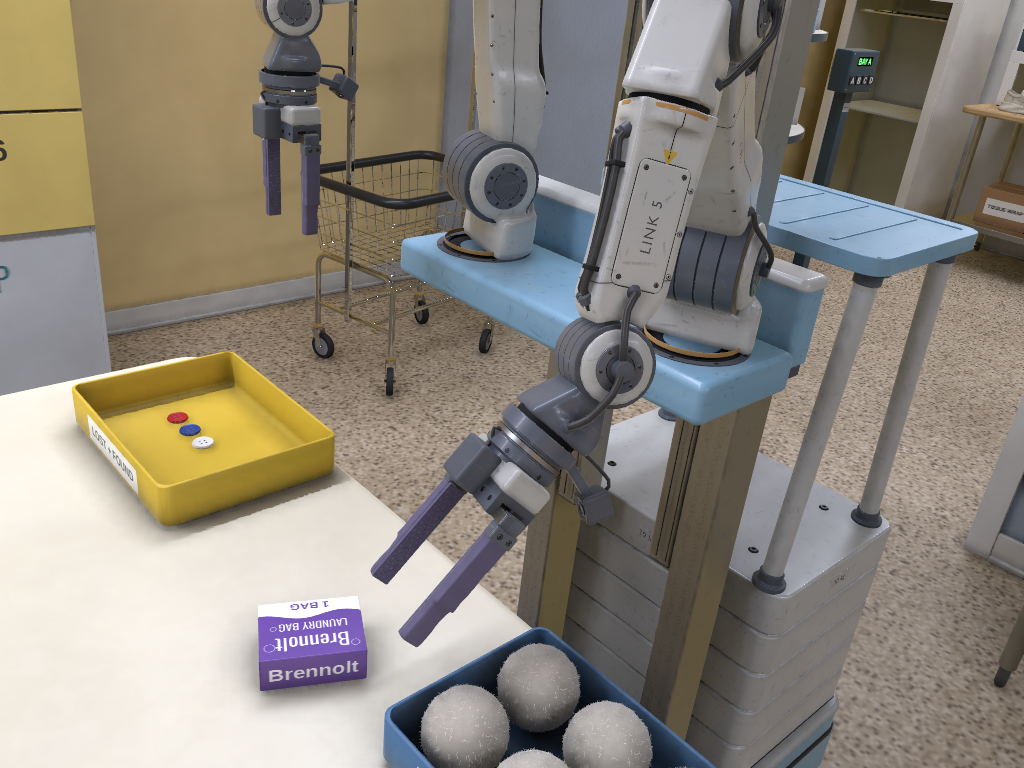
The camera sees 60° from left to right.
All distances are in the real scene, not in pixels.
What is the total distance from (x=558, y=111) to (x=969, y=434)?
1959 millimetres

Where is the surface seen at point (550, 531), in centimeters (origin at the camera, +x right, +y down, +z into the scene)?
(6.6, 25.4, 153.0)

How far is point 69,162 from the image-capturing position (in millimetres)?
2625

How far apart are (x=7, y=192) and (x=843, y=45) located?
15.625 feet

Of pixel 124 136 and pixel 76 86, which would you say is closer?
pixel 76 86

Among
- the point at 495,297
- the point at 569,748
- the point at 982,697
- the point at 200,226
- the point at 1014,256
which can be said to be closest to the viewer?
the point at 569,748

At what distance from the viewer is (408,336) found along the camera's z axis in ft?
11.79

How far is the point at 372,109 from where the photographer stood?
371.4 cm

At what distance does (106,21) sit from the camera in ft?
9.58

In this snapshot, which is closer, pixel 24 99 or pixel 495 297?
pixel 495 297

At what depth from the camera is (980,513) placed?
2.55m

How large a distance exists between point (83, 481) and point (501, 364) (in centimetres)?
253.3

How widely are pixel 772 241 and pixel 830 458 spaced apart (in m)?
1.99

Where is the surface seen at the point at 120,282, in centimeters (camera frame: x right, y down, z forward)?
(-144.8, -37.5, 329.2)

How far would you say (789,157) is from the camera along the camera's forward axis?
6.00 m

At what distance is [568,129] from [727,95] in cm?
280.0

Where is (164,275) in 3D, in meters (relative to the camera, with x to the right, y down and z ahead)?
(-1.326, -0.414, 3.395)

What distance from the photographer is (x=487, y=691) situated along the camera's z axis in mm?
658

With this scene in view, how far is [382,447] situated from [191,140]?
1411 millimetres

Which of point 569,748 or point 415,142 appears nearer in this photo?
point 569,748

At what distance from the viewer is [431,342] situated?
3561mm

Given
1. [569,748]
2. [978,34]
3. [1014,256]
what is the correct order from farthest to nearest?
[1014,256] > [978,34] > [569,748]

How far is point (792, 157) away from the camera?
6022 mm
